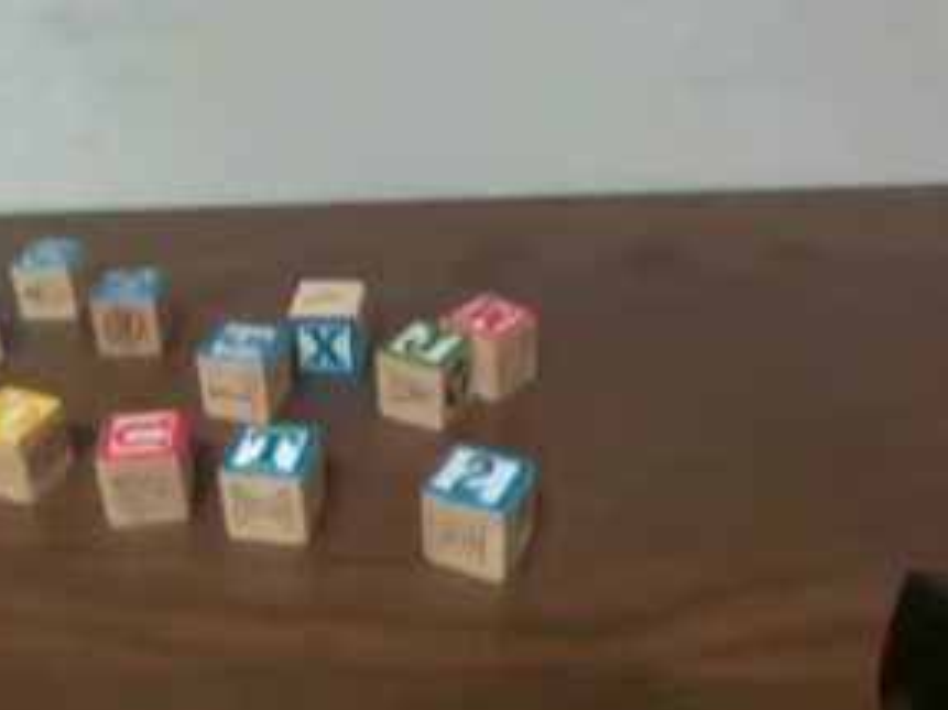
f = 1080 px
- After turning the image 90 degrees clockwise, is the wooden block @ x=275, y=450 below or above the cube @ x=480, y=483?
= above
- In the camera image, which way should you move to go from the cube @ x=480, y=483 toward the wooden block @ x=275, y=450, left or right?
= left
